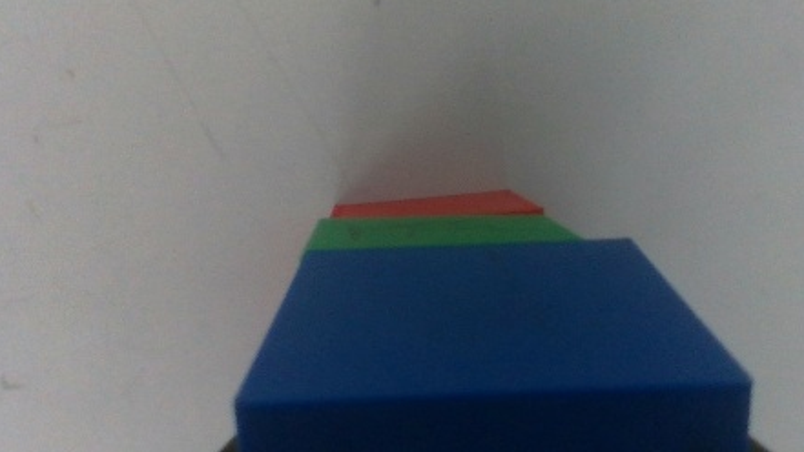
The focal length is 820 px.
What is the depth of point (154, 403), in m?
0.229
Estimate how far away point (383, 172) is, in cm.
22.4
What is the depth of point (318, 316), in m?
0.109
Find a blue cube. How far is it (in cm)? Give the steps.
Pixel: (494, 400)
Edges: (237, 411), (748, 411)
Size in the image = 748 - 237 = 511 px
Physical size ≈ 5.4 cm
Depth = focal length * physical size / size in the image = 820 * 5.4 / 511 = 8.7 cm
